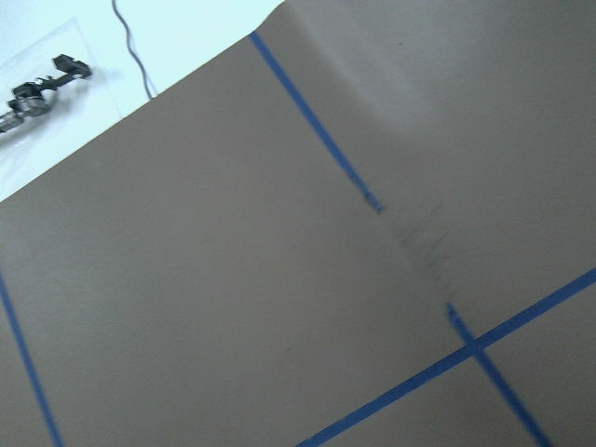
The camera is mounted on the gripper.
1. Say whether the surface at column 166, row 231 is located less than 60 cm from the camera that shot this. Answer yes or no.
yes
2. How far from the surface at column 253, row 357 is the surface at column 470, row 175? Tell me briefly.
approx 26.4 cm
3. Quick one: depth of the surface at column 450, row 120? Tell me briefly.
41.8 cm or so.
